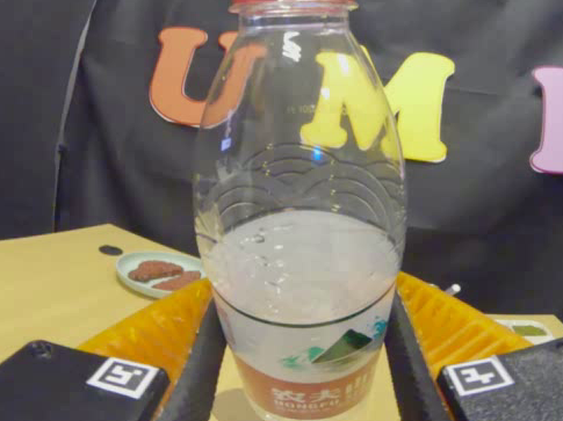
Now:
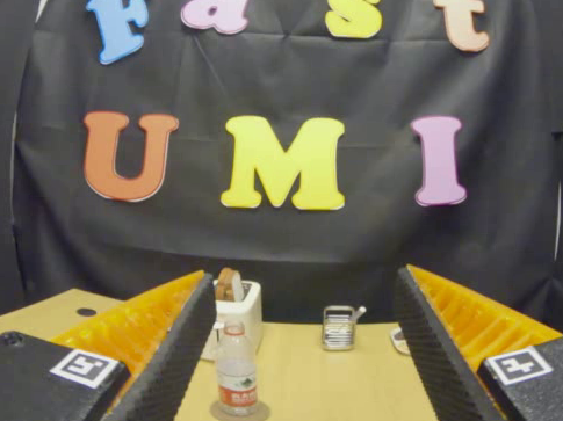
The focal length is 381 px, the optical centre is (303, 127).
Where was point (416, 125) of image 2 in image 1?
[538, 75]
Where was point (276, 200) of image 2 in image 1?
[364, 141]
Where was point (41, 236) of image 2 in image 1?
[88, 159]
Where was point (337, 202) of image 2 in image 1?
[438, 153]
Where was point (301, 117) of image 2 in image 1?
[405, 50]
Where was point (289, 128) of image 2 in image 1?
[391, 60]
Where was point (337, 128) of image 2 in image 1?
[446, 66]
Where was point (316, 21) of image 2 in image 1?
out of view
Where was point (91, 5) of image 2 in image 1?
out of view
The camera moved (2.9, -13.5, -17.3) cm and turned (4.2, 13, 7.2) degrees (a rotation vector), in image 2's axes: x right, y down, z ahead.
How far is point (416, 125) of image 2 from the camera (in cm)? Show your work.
Match in image 1: (538, 75)
Lens distortion: too large to triangulate
Depth by eye: about 108.0 cm
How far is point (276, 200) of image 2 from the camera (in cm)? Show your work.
Match in image 1: (364, 141)
Lens distortion: too large to triangulate
Depth by eye: about 103.1 cm
